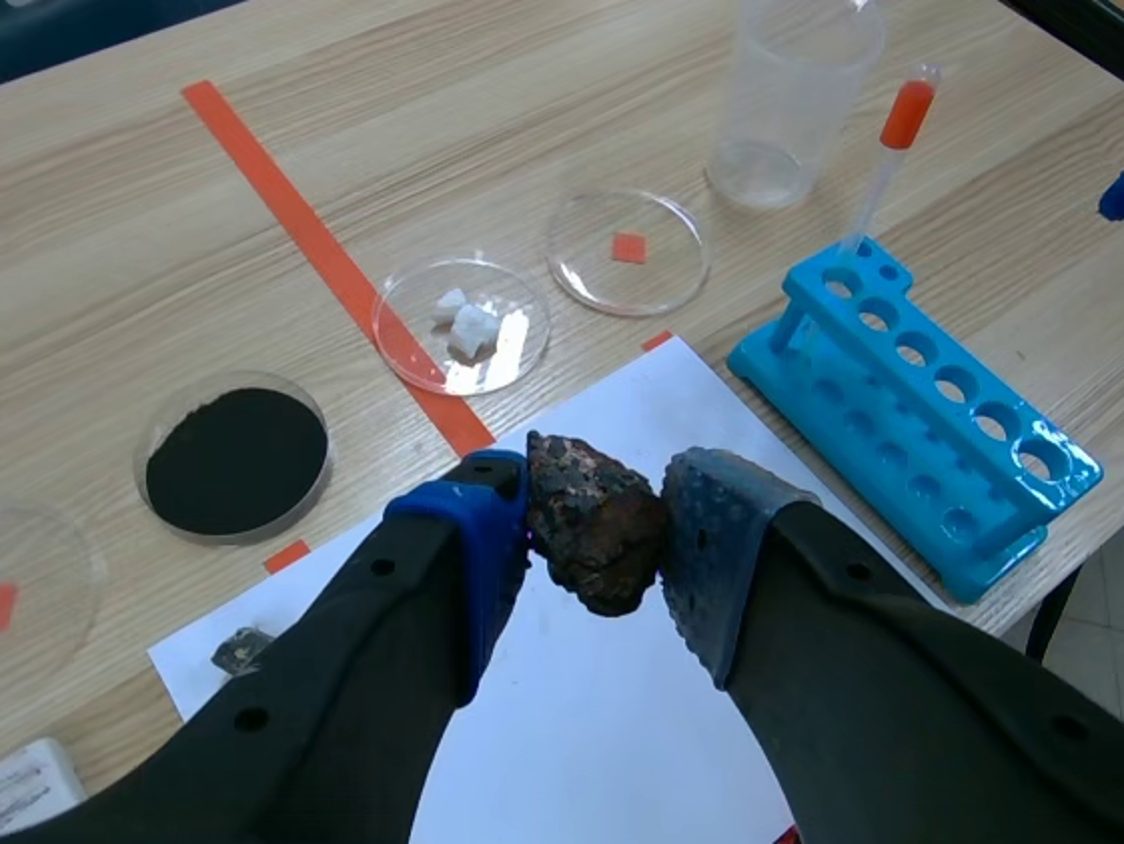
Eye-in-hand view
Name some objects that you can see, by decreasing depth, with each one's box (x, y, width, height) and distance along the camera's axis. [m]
petri dish: [547, 190, 162, 127]; 0.446 m
petri dish: [373, 259, 178, 138]; 0.411 m
white stone chunk: [435, 289, 32, 34]; 0.406 m
clear plastic cup: [707, 0, 177, 208]; 0.388 m
blue test tube rack: [727, 239, 375, 364]; 0.372 m
petri dish: [134, 371, 197, 174]; 0.368 m
test tube: [839, 64, 101, 195]; 0.292 m

